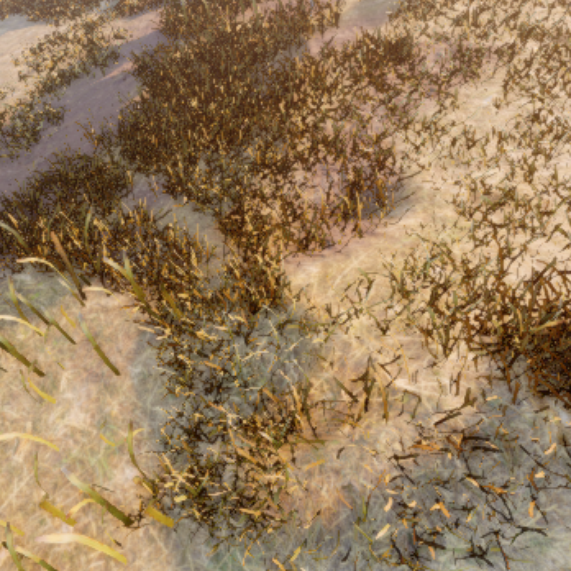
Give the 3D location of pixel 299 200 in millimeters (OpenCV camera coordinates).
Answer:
(147, -1256, 8418)

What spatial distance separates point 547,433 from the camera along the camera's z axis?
15.2ft

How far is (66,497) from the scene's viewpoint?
5652 millimetres

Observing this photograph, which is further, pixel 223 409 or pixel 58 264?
pixel 58 264

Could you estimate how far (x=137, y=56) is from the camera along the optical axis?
43.6ft

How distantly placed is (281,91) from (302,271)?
14.3ft

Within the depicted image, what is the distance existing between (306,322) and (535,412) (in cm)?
232

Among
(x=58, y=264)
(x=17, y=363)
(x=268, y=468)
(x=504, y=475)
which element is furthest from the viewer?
(x=58, y=264)

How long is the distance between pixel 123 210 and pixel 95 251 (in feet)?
3.79

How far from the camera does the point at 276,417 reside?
5.66 metres

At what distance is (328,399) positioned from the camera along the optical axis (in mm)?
5513

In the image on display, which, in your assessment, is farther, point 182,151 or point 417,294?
point 182,151

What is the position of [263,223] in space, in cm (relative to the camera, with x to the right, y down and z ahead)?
(-36, -83, 758)

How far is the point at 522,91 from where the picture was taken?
29.7 ft

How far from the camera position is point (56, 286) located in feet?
24.6

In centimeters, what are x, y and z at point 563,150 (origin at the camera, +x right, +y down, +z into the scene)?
(363, -175, 804)

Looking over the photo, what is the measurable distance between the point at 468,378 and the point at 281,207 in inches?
149

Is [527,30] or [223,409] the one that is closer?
[223,409]

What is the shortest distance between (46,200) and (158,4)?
9678mm

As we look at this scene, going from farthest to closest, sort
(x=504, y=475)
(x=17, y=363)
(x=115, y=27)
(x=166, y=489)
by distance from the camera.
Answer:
(x=115, y=27) > (x=17, y=363) > (x=166, y=489) > (x=504, y=475)

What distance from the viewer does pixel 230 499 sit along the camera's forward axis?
15.9 ft

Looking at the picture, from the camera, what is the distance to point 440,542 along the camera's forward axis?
441cm

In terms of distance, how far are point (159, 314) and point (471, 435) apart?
383cm
